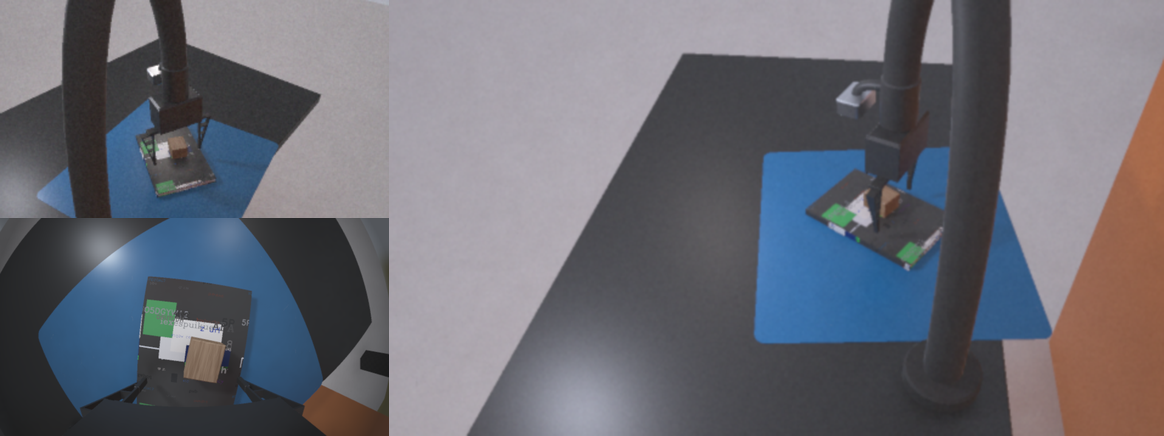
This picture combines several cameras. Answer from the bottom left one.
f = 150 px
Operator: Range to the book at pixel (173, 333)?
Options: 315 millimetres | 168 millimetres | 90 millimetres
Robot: 168 millimetres
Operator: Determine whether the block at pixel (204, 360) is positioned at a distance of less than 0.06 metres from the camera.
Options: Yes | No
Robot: No
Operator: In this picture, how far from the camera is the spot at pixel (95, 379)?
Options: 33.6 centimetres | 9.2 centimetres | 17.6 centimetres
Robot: 17.6 centimetres
